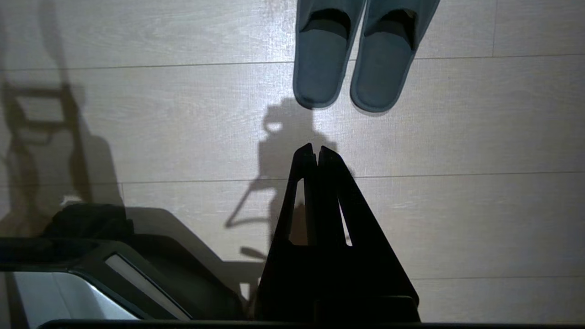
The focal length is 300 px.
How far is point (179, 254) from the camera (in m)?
0.540
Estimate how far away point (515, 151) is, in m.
0.507
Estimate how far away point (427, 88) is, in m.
0.492
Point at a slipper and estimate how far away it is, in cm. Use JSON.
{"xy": [396, 19], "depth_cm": 44.9}
